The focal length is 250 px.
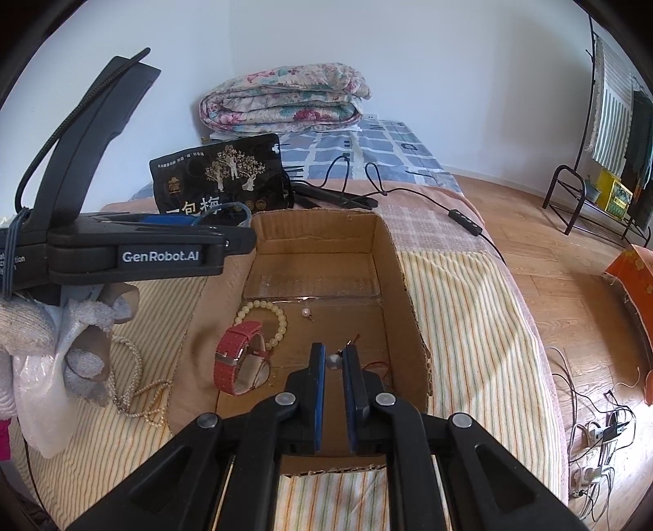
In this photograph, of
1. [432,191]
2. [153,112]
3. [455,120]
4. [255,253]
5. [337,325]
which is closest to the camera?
[337,325]

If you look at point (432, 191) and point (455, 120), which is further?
point (455, 120)

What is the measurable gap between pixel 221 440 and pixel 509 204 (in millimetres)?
1680

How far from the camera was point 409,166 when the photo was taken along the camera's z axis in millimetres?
640

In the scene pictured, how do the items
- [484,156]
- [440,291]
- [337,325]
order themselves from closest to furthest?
1. [337,325]
2. [440,291]
3. [484,156]

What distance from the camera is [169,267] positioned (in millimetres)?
87

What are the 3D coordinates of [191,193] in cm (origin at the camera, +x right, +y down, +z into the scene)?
(-22.2, -14.8, 34.3)

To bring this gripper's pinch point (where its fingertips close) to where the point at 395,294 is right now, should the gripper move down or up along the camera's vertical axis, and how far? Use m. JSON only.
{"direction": "up", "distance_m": 0.028}

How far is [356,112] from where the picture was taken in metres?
0.870

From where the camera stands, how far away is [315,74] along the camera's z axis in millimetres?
734

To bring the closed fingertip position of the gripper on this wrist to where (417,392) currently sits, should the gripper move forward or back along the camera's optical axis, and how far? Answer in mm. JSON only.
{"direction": "forward", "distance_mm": 24}

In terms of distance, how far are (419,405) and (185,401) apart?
0.546 feet

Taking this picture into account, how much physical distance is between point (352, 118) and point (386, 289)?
3.136 feet

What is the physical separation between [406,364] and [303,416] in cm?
13.5

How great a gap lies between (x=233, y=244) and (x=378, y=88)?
1520mm

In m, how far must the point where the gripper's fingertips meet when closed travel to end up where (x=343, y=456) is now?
0.102

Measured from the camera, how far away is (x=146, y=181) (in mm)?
685

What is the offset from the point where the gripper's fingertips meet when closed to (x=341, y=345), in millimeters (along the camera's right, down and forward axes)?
(11, 21, 104)

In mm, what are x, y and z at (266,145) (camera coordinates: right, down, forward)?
(-87, -194, 302)

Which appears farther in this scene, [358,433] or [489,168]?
[489,168]

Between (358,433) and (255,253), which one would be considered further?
(255,253)

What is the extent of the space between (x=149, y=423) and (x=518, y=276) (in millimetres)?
1089

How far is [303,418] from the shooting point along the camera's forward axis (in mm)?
68

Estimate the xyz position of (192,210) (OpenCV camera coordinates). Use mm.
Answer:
(-227, -124, 359)

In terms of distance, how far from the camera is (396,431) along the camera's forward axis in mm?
58

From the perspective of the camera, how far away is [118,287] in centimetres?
9.4

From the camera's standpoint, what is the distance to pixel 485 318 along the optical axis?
248 millimetres
